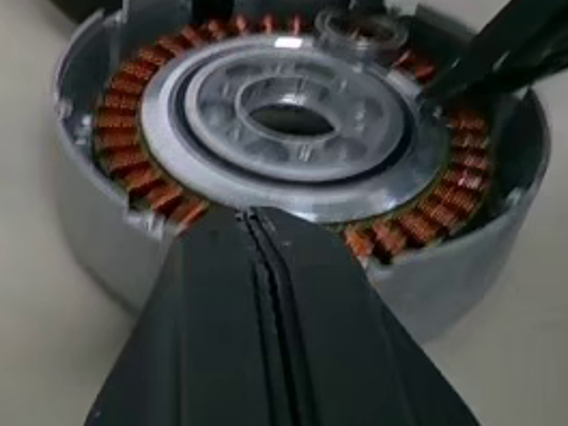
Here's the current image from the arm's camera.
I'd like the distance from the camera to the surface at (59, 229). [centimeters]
15.7 cm
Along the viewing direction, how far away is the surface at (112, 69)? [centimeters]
16.9 cm
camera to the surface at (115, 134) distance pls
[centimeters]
15.3 cm
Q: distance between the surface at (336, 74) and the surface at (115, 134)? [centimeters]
4.6 cm
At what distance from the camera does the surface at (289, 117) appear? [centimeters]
16.4 cm
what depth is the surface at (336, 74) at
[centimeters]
16.9 cm
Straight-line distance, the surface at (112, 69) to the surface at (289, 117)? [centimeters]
3.7 cm
